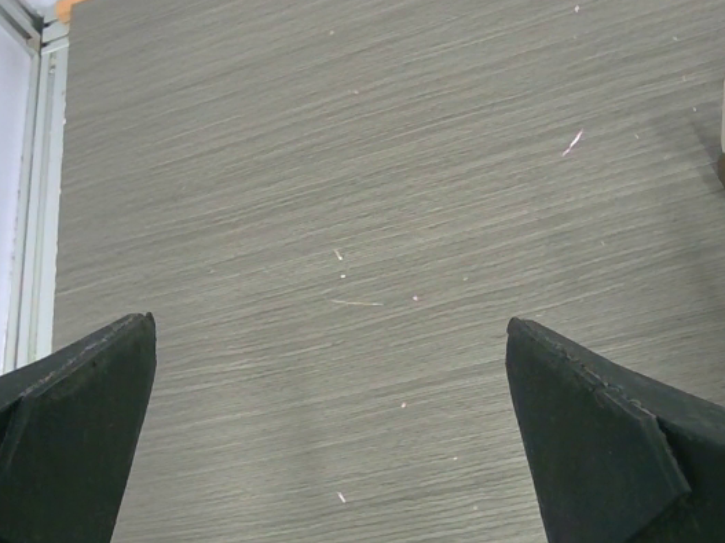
(1) Which of the spot at <36, 389> and the spot at <431, 481> is the camera farther from?
Solution: the spot at <431, 481>
(2) What distance separates the spot at <651, 184> from the camera? No need to be exact.
Solution: approximately 401 millimeters
(3) distance from camera to the spot at <164, 58>? No need to be exact.
Solution: approximately 552 millimeters
(4) Estimate the distance between the camera and the spot at <339, 375>. No need to be exact.
Solution: approximately 404 millimeters
(5) State how much farther from the camera the spot at <379, 255> is than the spot at <659, 491>. No need to be exact.
Solution: approximately 347 millimeters
(6) Find the distance between the spot at <379, 255> and the spot at <164, 58>. No need to be exact.
Solution: approximately 302 millimeters
